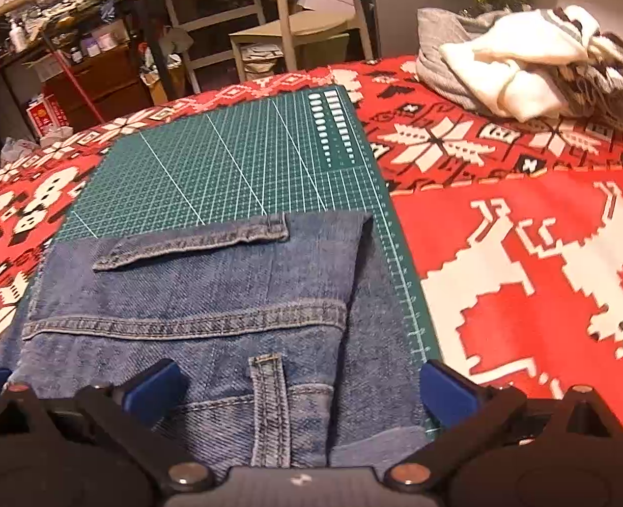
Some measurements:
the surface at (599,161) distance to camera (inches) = 9.9
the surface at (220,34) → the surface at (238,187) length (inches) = 69.1
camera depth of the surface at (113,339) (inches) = 6.5
